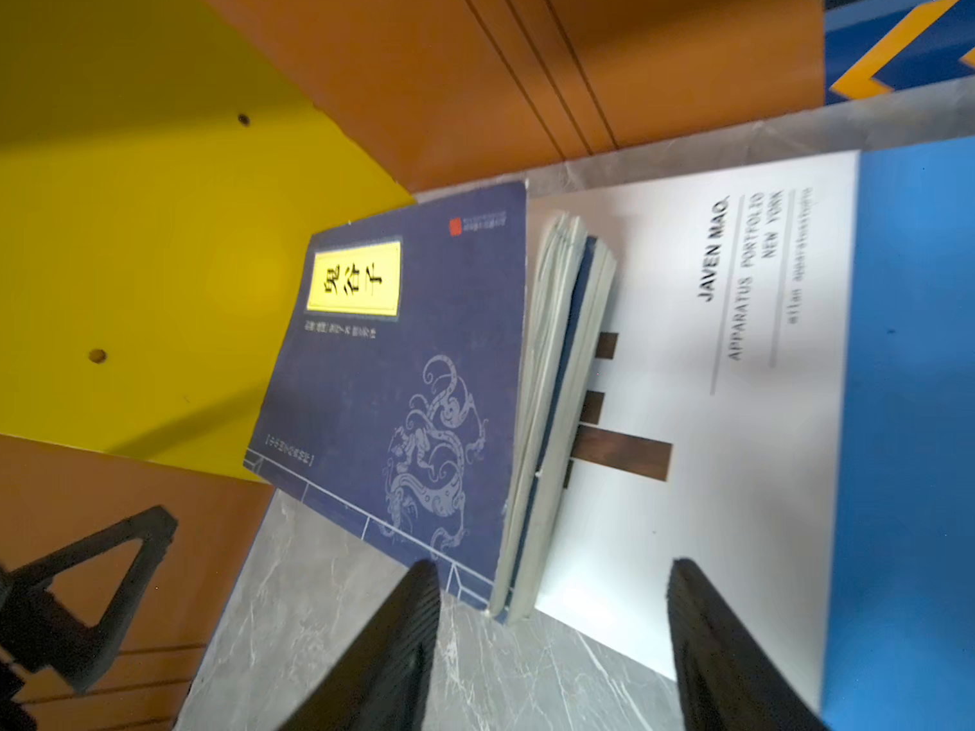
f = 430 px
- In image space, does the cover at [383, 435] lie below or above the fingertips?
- above
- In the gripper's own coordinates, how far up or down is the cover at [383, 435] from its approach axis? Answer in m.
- down: 0.03 m
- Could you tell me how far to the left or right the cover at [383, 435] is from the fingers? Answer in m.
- left: 0.07 m
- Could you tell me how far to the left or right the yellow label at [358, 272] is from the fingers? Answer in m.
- left: 0.10 m
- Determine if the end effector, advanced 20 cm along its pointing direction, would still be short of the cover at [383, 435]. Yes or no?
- no
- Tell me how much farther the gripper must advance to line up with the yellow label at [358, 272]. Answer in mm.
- 149 mm
